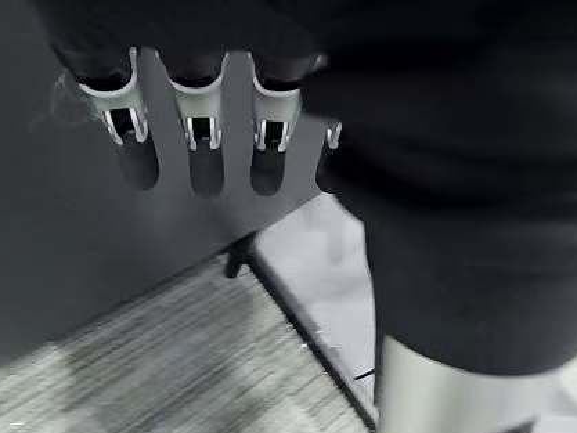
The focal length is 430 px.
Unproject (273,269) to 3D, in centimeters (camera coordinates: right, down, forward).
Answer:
(-2.8, 9.6, 77.6)

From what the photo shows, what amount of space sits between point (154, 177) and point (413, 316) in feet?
0.39

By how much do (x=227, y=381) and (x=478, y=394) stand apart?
0.60 m

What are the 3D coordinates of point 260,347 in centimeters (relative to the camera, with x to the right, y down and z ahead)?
(-4.6, 21.9, 69.6)

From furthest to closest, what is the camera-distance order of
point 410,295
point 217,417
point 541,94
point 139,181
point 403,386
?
point 217,417
point 139,181
point 403,386
point 410,295
point 541,94

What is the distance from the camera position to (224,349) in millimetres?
676

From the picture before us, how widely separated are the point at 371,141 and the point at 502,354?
56 mm

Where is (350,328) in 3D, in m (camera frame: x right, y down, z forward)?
(0.101, 0.182, 0.691)

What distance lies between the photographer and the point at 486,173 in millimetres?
56

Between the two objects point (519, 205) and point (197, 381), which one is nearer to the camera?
point (519, 205)

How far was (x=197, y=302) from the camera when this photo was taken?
707 mm

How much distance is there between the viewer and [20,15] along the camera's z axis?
0.529 feet

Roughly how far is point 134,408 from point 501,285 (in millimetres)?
641

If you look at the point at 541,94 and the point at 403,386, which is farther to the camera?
the point at 403,386

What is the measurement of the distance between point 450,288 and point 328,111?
3.7 cm

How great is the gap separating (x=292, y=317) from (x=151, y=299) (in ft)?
0.79

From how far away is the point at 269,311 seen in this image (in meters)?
0.73

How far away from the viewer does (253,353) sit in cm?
68.5

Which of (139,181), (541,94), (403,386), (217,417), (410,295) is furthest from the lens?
(217,417)

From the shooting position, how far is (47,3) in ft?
0.22

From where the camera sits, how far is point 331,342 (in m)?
0.73

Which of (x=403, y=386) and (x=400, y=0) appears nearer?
(x=400, y=0)

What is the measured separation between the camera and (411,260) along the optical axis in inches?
2.96
